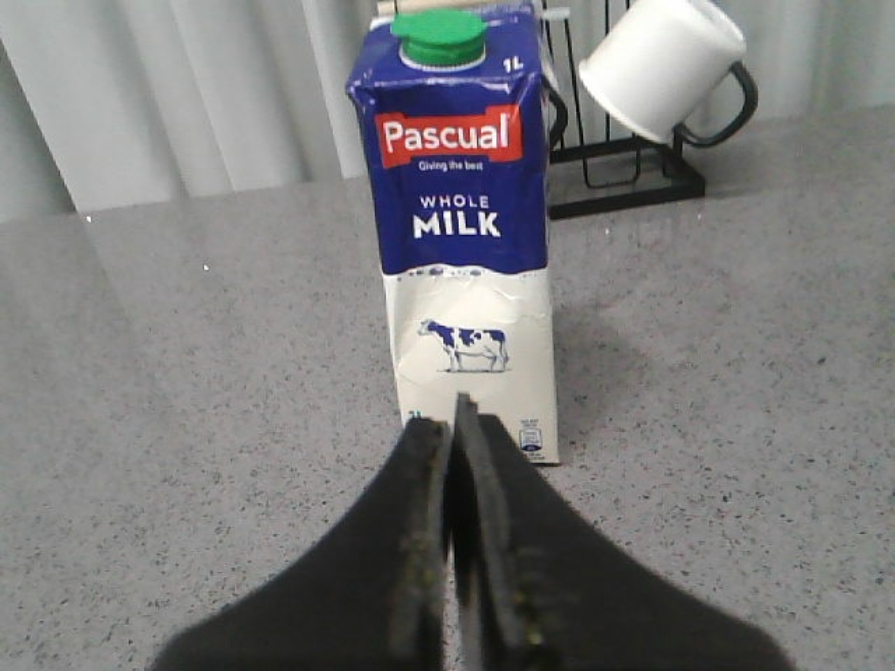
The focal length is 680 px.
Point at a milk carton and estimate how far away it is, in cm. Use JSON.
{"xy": [445, 84], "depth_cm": 24.5}
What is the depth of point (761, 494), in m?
0.304
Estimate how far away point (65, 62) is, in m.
0.694
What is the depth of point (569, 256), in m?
0.512
